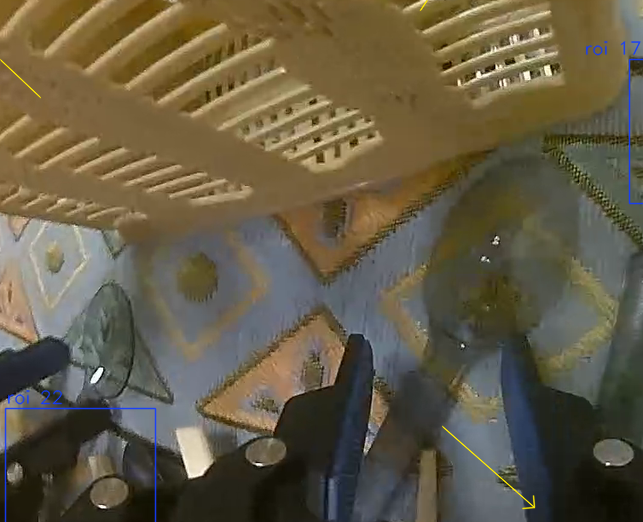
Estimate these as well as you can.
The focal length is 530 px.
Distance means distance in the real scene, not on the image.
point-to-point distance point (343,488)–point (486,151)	10 cm.
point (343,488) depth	9 cm.
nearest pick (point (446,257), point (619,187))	Point (619,187).
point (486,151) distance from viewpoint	14 cm.
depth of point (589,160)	13 cm.
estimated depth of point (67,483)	23 cm.
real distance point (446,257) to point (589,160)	5 cm.
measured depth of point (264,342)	17 cm.
